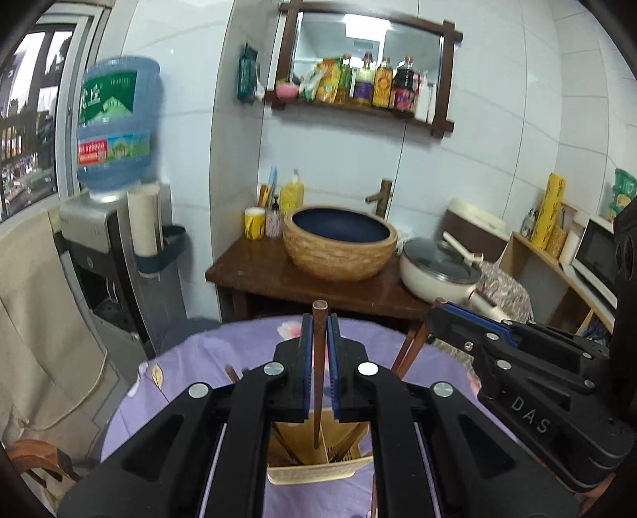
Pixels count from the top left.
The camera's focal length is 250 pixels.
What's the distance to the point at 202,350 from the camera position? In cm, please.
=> 43.4 cm
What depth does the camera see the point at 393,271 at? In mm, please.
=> 854 mm
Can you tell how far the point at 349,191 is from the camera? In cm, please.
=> 100.5 cm
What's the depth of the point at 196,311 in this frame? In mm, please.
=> 894 mm
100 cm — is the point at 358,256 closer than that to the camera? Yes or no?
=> yes
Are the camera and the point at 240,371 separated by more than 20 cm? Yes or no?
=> yes
